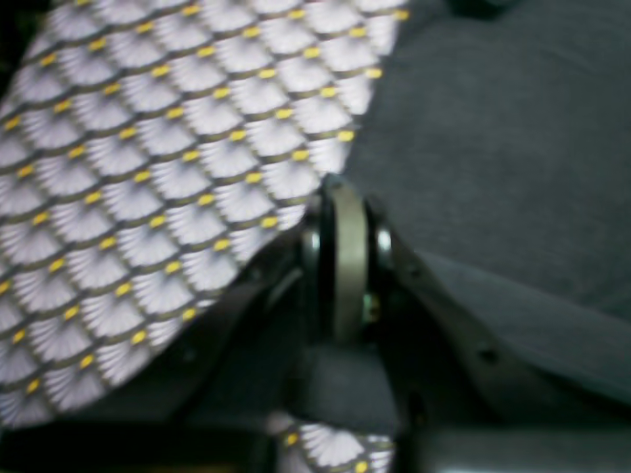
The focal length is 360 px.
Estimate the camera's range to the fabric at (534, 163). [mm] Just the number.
197
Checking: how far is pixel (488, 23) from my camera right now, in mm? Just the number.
210
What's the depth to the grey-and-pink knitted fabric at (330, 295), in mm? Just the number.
no grey-and-pink knitted fabric visible
